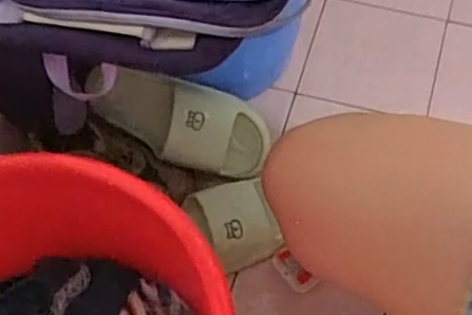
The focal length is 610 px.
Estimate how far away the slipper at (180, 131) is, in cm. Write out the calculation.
Opposite edges: (91, 101), (270, 147)
Real size across the line of sight ~ 25.4 cm
Size in pixels = sqrt((270 - 91)**2 + (147 - 101)**2) = 185 px
Depth = focal length * real size / size in pixels = 610 * 25.4 / 185 = 83.8 cm
